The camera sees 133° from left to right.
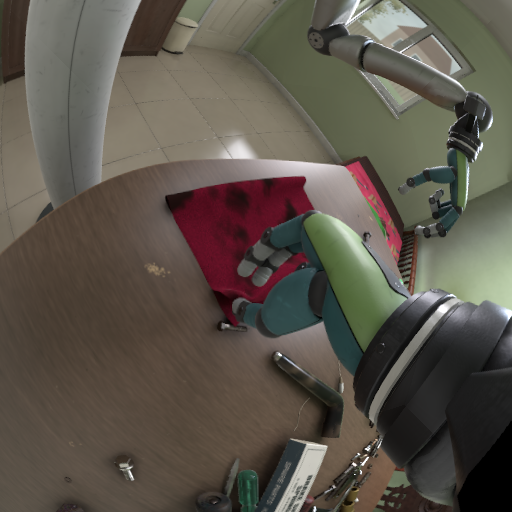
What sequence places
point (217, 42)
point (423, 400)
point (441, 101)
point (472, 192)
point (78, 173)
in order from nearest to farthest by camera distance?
point (423, 400), point (441, 101), point (78, 173), point (472, 192), point (217, 42)

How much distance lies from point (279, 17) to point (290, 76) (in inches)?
38.32

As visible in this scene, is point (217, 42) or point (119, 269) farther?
point (217, 42)

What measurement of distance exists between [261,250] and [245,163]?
0.575 feet

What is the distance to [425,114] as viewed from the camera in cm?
144.1

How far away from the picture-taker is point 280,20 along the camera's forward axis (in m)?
1.658

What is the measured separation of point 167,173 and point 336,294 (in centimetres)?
21.7

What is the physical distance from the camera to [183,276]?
0.199 metres

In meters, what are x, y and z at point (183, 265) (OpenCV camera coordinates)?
(-0.069, 0.009, 0.202)

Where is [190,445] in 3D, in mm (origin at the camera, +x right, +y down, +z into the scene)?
(-61, 176, 144)

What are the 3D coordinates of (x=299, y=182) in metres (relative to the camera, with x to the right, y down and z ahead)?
(0.071, -0.120, 0.341)

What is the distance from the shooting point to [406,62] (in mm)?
205

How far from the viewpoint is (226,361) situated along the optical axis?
0.197m

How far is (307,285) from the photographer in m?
0.097

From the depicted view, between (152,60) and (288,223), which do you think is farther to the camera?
(152,60)

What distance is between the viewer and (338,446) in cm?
23.9

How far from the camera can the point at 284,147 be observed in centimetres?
182.8

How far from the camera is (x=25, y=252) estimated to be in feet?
0.370

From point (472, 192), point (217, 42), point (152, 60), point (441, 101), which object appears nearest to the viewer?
point (441, 101)

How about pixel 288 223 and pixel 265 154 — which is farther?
pixel 265 154

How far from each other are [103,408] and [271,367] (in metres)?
0.176

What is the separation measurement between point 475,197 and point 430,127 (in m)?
0.887

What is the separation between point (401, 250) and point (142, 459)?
212.5 cm
